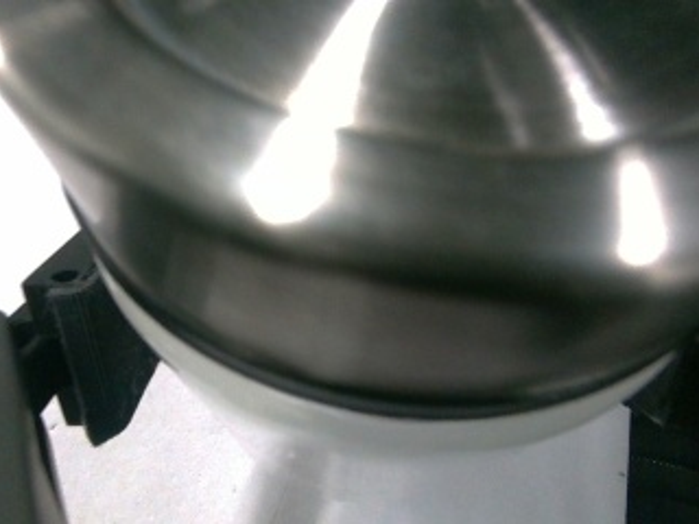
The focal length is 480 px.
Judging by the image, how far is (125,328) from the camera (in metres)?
0.08

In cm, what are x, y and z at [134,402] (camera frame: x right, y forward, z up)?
(-4.0, 8.6, -2.6)

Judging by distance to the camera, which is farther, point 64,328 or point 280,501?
point 280,501

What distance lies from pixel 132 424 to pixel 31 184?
0.13 metres

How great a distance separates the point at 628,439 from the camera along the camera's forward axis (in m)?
0.17

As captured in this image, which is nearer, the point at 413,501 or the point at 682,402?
the point at 682,402

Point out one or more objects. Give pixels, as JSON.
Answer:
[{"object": "lid", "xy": [398, 164]}]

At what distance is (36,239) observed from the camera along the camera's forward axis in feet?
0.66

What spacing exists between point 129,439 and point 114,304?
107mm

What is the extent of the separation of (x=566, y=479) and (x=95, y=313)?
0.16 meters

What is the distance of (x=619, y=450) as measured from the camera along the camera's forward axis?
0.561 ft

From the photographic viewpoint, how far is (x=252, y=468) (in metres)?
0.16

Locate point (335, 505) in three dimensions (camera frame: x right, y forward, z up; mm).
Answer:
(-5, 155, -80)

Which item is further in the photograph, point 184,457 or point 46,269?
point 184,457

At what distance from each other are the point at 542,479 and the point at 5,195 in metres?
0.25

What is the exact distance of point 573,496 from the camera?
16.2 centimetres

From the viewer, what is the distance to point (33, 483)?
1.88 inches

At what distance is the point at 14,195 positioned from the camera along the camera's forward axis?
0.21 meters
